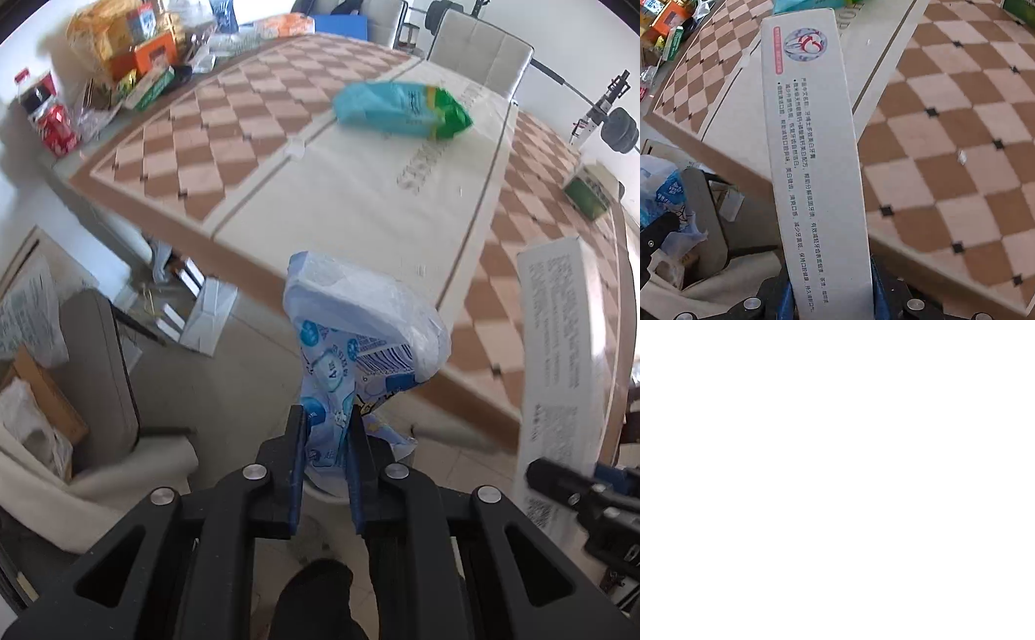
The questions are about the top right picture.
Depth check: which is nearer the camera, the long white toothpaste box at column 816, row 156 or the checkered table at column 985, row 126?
long white toothpaste box
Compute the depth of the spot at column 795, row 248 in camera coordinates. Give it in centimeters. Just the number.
9.4
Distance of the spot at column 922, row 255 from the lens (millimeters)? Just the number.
203
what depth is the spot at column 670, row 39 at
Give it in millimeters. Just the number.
468
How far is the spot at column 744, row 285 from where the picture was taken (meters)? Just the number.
0.713
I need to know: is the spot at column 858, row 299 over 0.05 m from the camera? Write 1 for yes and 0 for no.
1
